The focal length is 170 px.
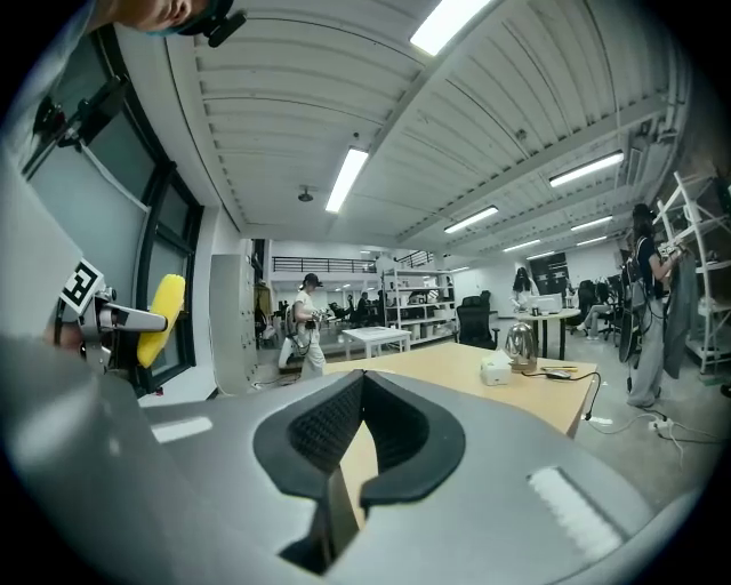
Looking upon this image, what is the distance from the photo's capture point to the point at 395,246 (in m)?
4.500

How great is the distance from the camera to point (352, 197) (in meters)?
2.652

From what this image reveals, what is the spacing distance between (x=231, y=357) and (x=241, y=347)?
0.629 ft

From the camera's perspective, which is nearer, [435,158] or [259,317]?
[435,158]

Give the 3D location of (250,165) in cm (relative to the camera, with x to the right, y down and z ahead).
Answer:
(-146.1, -152.3, 169.1)

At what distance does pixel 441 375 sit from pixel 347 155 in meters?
1.880

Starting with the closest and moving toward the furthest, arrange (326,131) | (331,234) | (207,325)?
(326,131) → (207,325) → (331,234)

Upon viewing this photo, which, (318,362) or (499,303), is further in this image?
(499,303)

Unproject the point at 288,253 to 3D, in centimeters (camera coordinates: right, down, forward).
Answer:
(-256.9, -106.6, 539.9)

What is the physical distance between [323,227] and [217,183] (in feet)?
7.602

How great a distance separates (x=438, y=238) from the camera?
15.440ft

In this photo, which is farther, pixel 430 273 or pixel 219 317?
pixel 430 273

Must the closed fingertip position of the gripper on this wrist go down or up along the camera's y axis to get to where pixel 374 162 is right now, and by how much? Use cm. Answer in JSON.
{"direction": "up", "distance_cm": 145.1}

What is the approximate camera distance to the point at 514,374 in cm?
55.2

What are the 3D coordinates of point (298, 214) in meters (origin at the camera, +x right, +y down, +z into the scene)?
(-1.290, -1.360, 3.059)

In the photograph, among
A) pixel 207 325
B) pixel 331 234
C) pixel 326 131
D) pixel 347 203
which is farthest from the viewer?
pixel 331 234

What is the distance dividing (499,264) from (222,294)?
6627 millimetres

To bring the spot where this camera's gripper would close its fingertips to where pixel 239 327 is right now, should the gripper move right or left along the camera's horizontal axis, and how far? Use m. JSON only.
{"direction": "left", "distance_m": 1.607}

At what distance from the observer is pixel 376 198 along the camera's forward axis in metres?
2.794

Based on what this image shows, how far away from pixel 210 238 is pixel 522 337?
10.526 feet

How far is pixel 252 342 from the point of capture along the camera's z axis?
7.948ft

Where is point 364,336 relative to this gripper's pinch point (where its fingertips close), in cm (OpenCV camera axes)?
(-0.6, 50.6, 173.7)

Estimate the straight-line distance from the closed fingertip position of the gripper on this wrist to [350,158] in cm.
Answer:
187.6

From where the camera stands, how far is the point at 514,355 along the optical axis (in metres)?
0.574

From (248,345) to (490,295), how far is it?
20.455 ft

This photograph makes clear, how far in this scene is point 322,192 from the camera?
8.201 ft

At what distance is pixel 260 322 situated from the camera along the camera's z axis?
3341 millimetres
